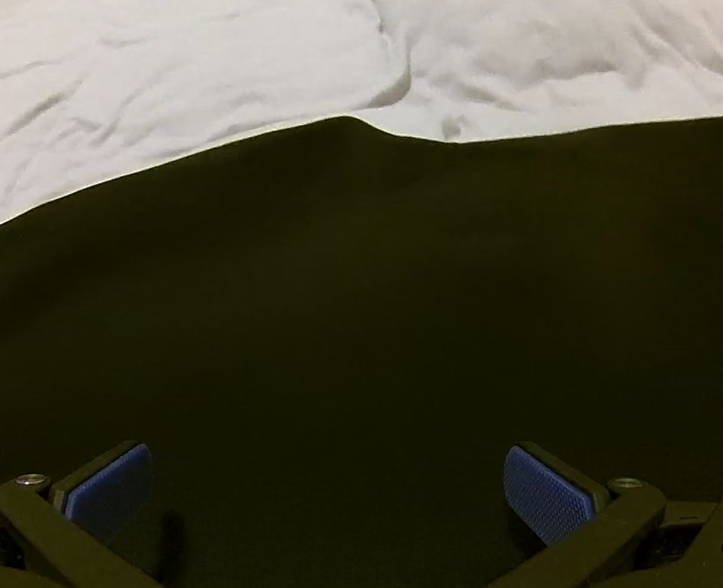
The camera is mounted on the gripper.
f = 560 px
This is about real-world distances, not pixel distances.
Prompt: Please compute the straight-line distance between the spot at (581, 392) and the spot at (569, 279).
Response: 5.1 centimeters.

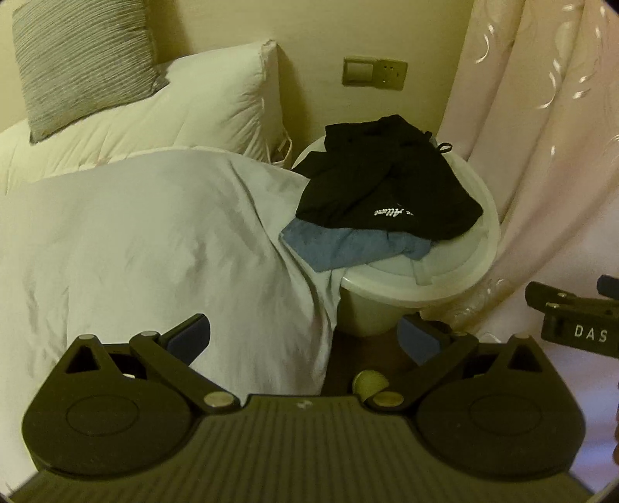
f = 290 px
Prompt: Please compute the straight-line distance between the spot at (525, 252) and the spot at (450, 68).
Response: 51.1 centimeters.

